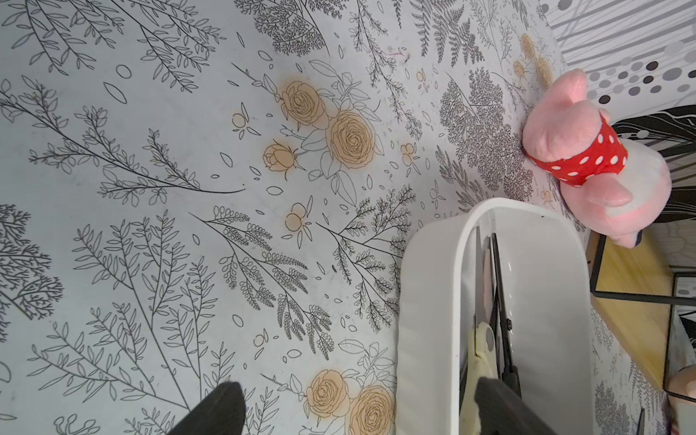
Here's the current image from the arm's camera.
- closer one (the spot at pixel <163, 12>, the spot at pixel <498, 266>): spot at pixel <163, 12>
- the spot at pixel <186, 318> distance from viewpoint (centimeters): 15
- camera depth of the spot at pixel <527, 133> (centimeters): 30
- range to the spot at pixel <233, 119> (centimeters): 17
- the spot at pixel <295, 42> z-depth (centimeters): 19
